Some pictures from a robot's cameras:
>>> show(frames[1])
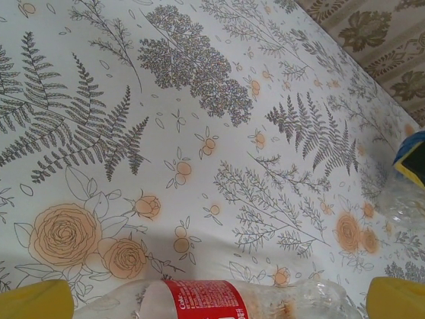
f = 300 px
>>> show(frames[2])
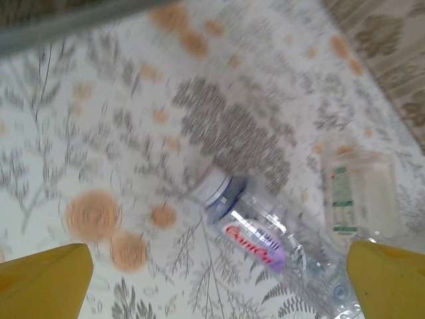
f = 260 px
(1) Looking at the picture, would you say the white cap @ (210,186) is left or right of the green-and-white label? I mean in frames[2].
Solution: left
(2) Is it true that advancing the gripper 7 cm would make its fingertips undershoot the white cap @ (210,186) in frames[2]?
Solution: yes
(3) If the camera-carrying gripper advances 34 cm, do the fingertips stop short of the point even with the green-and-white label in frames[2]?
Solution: no
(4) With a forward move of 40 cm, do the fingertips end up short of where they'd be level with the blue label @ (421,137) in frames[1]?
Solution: no
